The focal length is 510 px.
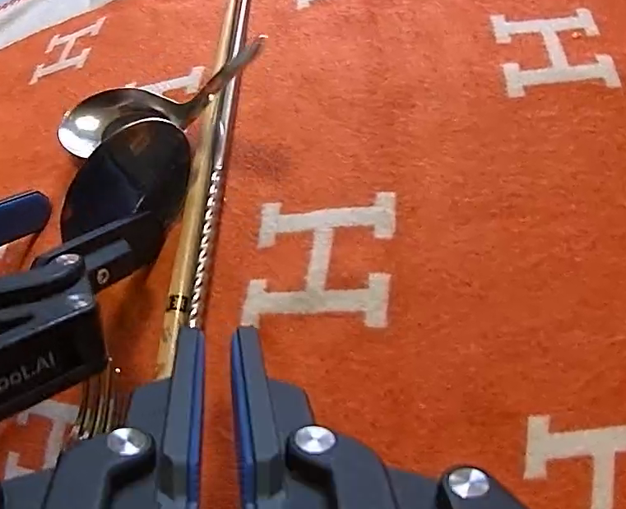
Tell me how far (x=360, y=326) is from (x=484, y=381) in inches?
1.57

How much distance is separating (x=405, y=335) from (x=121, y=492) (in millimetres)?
91

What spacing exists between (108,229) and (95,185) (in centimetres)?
2.8

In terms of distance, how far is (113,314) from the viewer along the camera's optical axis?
0.172 m

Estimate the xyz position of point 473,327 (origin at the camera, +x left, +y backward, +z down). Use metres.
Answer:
(-0.046, -0.136, 0.021)

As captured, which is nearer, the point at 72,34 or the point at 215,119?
the point at 215,119

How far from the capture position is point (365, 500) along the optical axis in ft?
0.224

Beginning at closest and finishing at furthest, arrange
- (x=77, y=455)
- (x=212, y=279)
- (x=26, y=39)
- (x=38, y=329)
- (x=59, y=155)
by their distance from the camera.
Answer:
(x=77, y=455), (x=38, y=329), (x=212, y=279), (x=59, y=155), (x=26, y=39)

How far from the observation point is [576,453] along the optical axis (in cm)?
11.3

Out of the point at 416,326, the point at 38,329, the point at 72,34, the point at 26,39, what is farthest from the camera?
the point at 26,39

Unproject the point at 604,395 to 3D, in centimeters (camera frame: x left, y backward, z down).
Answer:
(-8.1, -11.7, 3.9)

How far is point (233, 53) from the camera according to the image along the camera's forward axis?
0.210m

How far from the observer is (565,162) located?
147mm

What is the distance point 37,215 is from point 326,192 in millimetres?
125

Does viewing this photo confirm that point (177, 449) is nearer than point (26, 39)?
Yes

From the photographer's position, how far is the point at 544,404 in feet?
0.399

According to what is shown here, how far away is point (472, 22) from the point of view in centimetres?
18.1

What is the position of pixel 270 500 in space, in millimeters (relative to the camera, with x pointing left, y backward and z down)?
(5, -73, 39)

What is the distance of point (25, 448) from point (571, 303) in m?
0.189

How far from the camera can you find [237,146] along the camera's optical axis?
0.188 m

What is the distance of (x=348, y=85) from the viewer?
0.185 meters

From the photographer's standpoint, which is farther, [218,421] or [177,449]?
[218,421]

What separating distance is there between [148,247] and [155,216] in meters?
0.011
